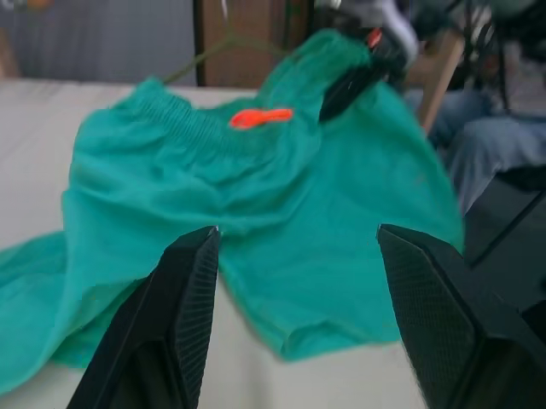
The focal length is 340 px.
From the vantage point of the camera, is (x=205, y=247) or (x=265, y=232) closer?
(x=205, y=247)

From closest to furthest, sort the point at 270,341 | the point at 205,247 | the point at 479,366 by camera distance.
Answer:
the point at 479,366, the point at 205,247, the point at 270,341

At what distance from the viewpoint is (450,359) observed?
2.55 inches

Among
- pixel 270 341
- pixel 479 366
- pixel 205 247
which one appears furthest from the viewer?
pixel 270 341

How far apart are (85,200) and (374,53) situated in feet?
0.77

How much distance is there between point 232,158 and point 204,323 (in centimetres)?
19.1

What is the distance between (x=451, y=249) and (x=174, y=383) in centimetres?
6.5

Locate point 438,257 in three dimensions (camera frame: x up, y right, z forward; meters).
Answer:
(-0.011, 0.036, 0.073)

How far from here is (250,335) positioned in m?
0.22

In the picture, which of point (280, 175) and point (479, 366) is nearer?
point (479, 366)

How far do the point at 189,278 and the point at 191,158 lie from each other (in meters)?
0.19

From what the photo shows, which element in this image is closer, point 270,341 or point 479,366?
point 479,366

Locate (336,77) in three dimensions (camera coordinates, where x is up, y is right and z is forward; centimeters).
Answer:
(10.4, 5.0, 27.0)

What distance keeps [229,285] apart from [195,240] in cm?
16.2

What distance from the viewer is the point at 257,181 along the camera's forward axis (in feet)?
0.84

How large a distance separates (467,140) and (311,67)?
84.6cm

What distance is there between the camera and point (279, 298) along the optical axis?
0.765 ft

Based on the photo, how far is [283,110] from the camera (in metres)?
0.27

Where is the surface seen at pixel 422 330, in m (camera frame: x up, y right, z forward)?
(-0.028, 0.033, 0.075)

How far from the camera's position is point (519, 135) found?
0.94 metres

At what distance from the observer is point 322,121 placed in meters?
0.28

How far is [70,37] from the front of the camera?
877 mm

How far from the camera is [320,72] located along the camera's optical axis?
0.894ft
